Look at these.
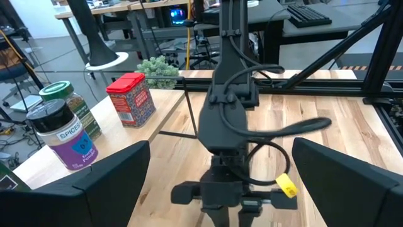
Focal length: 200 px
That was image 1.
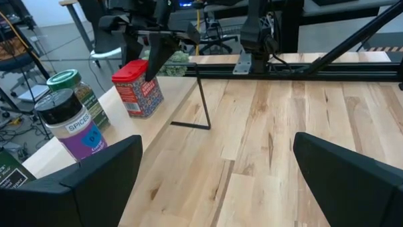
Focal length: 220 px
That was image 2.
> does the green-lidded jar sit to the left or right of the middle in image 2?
Left.
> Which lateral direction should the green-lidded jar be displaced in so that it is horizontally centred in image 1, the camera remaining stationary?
Right.
